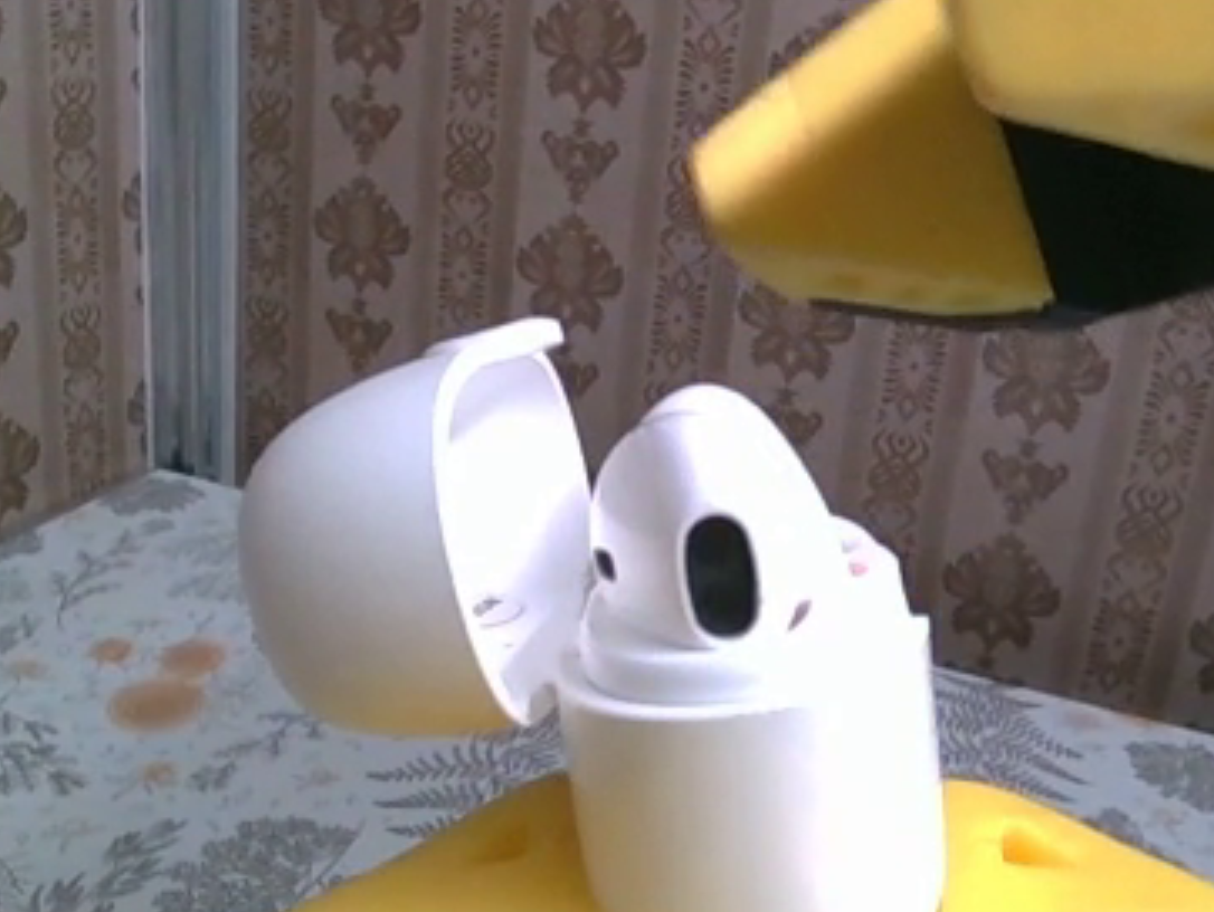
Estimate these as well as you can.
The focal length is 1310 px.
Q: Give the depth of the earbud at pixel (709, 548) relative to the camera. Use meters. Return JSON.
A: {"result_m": 0.07}
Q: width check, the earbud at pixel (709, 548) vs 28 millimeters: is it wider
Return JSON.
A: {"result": false}
